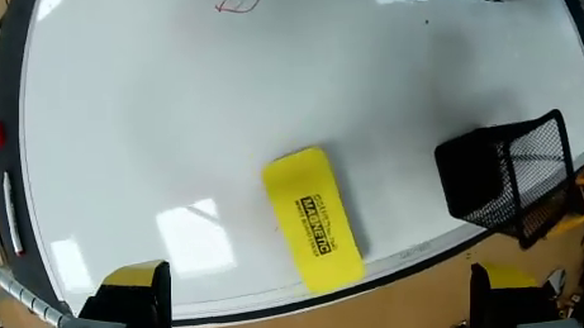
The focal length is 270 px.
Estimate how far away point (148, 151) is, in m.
0.201
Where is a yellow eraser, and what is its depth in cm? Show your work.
Location: (298, 180)
Edges: (283, 232), (344, 210)
Span in pixels = √((344 - 283)² + (232 - 210)²) = 65 px
Actual span ≈ 4.7 cm
Distance = focal length · actual span / span in pixels = 270 · 4.7 / 65 = 19.5 cm
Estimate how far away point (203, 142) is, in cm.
20.7
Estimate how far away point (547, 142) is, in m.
0.153
